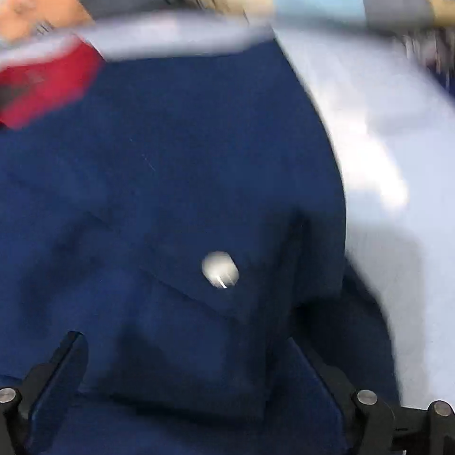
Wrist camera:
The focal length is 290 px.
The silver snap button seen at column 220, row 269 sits 5 inches from the camera.
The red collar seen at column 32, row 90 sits 10 inches from the camera.
